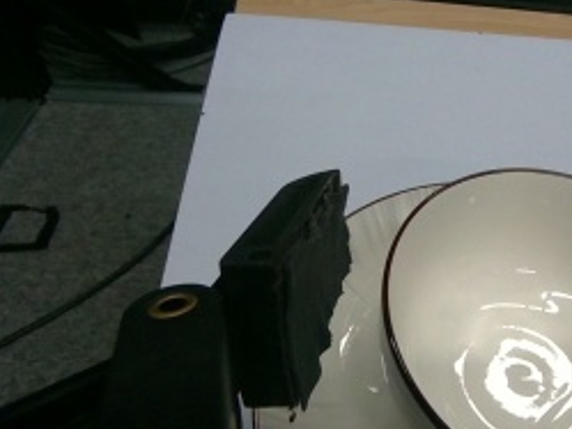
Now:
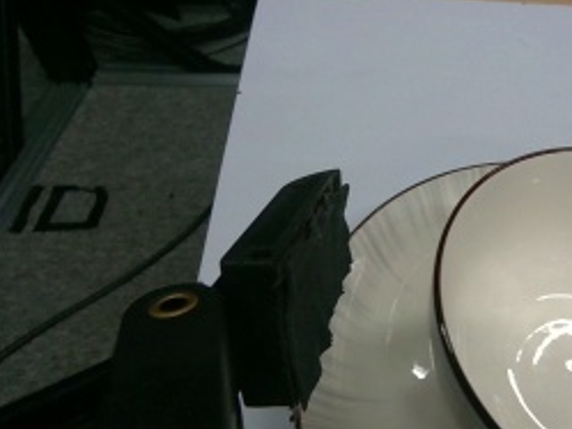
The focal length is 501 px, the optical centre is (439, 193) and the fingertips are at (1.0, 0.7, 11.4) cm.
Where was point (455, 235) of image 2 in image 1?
[403, 249]
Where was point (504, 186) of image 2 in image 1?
[447, 204]
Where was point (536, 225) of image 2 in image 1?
[479, 240]
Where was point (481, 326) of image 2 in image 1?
[428, 334]
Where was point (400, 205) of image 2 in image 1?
[357, 222]
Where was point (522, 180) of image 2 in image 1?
[463, 198]
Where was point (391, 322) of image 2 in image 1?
[345, 331]
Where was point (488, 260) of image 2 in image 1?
[435, 271]
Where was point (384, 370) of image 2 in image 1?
[338, 376]
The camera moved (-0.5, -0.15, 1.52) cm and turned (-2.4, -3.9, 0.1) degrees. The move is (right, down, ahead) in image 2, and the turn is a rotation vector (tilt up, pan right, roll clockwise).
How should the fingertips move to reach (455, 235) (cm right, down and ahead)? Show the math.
Match in image 1: (403, 249)
Lens distortion: small
Corrected for the turn = (403, 249) rotated by (2.4, 3.9, -0.1) degrees = (437, 228)
Parallax in x = 437 - 455 = -18 px
Pixels from centre = 437 - 439 = -2 px
Depth = (focal length × move right - pixels from centre × move ahead) / parallax = (501 × (-0.5) - (-2) × 1.52) / (-18) = (-250.5 - (-3.04)) / (-18) = -247.46 / (-18) = 13.7 cm
Right of the camera = (x - centre x) × depth / focal length = (455 - 439) × 13.7 / 501 = 0.4 cm
Down from the camera = (y - centre y) × depth / focal length = (235 - 193) × 13.7 / 501 = 1.1 cm
Offset = (right, down, depth) - fingertips = (0.4, 1.1, 13.7) - (1.0, 0.7, 11.4) = (-0.6, 0.4, 2.3) cm
Between the fingers? no
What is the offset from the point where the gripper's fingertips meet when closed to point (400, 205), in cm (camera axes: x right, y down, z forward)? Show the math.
Match in image 1: (357, 222)
Lens distortion: small
Corrected for the turn = (357, 222) rotated by (2.4, 3.9, -0.1) degrees = (392, 201)
Parallax in x = 392 - 400 = -8 px, too small to triangulate
Depth ≈ 19.8 cm
Right of the camera = (x - centre x) × depth / focal length = (400 - 439) × 19.8 / 501 = -1.5 cm
Down from the camera = (y - centre y) × depth / focal length = (205 - 193) × 19.8 / 501 = 0.5 cm
Offset = (right, down, depth) - fingertips = (-1.5, 0.5, 19.8) - (1.0, 0.7, 11.4) = (-2.5, -0.2, 8.4) cm
Between the fingers? no
